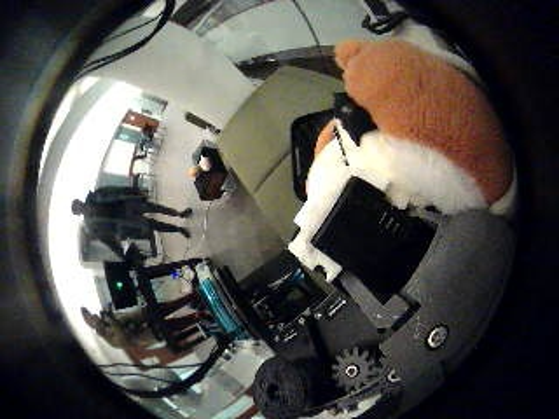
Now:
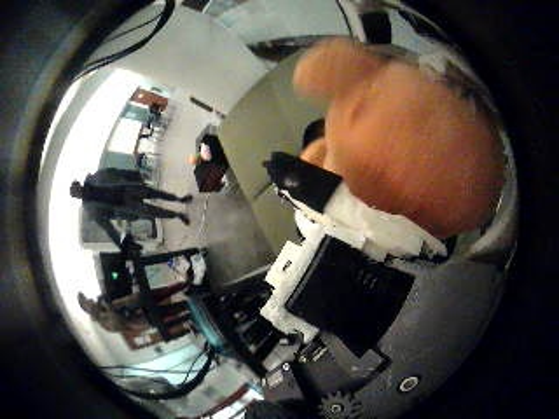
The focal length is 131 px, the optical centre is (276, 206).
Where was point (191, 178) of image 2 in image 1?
[189, 192]
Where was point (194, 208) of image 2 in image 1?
[194, 222]
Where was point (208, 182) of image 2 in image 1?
[208, 191]
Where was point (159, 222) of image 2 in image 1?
[159, 239]
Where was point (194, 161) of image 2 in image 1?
[194, 173]
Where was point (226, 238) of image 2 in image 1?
[228, 245]
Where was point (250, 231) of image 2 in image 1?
[252, 233]
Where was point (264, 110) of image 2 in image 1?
[257, 120]
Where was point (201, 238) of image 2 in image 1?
[203, 249]
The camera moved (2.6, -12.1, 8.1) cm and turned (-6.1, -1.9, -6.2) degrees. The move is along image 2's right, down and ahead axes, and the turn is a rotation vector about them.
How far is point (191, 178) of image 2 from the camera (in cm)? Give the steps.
In image 1: (189, 192)
Lens distortion: too large to triangulate
Estimated depth ≈ 174.0 cm
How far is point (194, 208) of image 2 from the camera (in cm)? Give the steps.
In image 1: (194, 222)
Lens distortion: too large to triangulate
Estimated depth ≈ 163.1 cm
